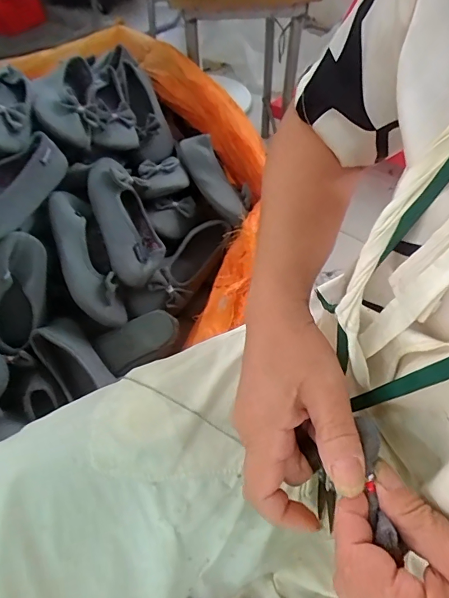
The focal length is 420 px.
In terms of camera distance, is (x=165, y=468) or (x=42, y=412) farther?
(x=42, y=412)

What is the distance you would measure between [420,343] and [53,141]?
27.33 inches

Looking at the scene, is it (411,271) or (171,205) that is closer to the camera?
(411,271)

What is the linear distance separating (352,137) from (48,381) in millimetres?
534

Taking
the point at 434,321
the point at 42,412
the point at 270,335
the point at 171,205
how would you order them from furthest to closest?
the point at 171,205
the point at 42,412
the point at 270,335
the point at 434,321

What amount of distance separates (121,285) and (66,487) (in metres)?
0.415

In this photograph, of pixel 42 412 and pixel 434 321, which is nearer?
pixel 434 321

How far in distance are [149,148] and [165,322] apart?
15.70 inches

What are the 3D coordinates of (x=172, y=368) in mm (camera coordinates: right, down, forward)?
(-46, 62, 372)

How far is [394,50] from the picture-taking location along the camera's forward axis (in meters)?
0.239

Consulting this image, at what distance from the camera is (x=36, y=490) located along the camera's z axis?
0.983ft

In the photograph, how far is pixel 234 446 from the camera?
1.101ft

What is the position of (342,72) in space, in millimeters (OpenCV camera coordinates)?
(81, -156, 288)

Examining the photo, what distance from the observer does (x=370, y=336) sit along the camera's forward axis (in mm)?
257

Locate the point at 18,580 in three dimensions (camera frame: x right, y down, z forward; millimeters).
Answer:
(-138, 188, 280)

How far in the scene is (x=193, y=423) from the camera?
334 millimetres

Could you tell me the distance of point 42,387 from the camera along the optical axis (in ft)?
2.052

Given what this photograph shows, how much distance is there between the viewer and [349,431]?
9.13 inches

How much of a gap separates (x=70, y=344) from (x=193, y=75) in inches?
24.51

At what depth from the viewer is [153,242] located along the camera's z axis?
0.719 metres

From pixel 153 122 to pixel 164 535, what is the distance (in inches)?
29.85

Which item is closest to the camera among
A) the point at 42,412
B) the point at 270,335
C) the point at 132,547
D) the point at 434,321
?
the point at 434,321

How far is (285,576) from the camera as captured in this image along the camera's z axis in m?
0.337
